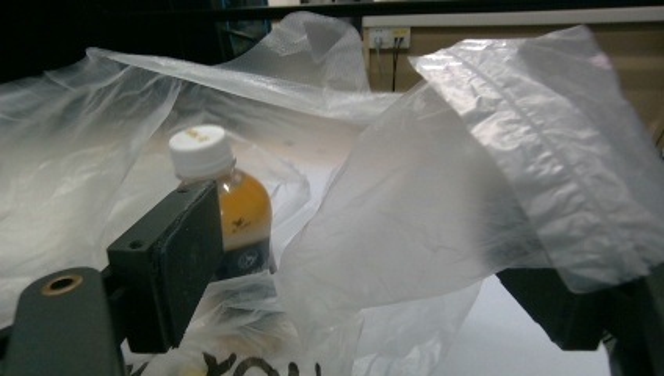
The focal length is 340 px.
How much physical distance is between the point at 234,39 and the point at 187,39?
19.6cm

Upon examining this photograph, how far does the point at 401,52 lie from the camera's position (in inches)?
55.70

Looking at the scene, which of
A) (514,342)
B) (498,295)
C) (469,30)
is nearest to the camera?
(514,342)

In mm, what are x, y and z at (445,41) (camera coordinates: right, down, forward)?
(455, -581, 1336)

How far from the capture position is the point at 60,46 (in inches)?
46.69

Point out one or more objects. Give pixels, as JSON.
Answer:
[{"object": "bottle", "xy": [227, 206]}]

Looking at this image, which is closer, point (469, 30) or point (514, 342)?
point (514, 342)

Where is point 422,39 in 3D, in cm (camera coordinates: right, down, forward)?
(36.9, -59.8, 136.1)

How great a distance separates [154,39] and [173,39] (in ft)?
0.23

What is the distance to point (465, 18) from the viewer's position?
4.149 ft

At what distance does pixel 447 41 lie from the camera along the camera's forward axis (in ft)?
4.37

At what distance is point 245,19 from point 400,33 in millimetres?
621

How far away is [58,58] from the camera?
3.904ft

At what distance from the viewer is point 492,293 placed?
27.7 centimetres

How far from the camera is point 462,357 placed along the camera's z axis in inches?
9.31

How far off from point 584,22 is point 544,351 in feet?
4.38

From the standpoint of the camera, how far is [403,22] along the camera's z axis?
135.3 centimetres
